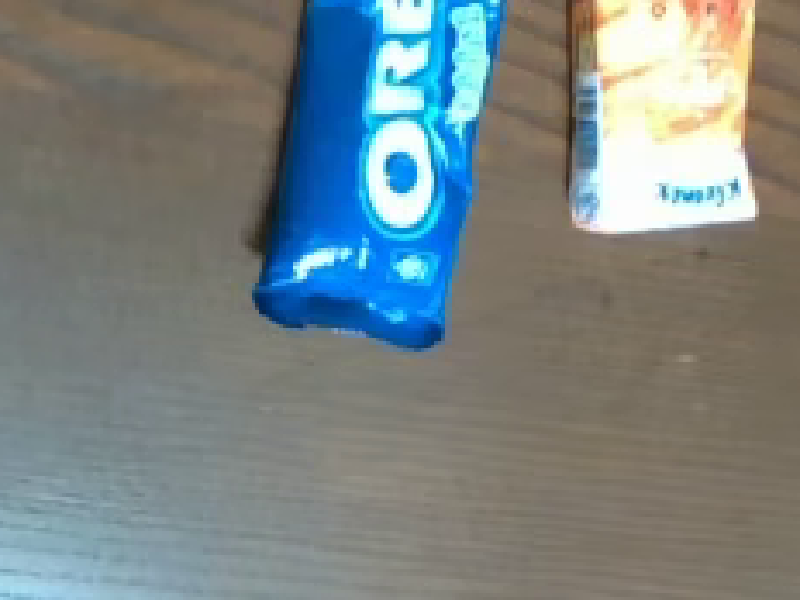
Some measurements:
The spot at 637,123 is 2.8 centimetres above the table.
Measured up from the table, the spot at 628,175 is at 2.7 centimetres.
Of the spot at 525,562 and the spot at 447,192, the spot at 525,562 is lower.
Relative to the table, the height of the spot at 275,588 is 0.0 centimetres.
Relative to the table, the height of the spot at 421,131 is 3.0 centimetres.
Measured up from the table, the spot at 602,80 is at 2.5 centimetres.
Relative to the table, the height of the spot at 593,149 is 2.2 centimetres.
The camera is 32.2 centimetres above the table.
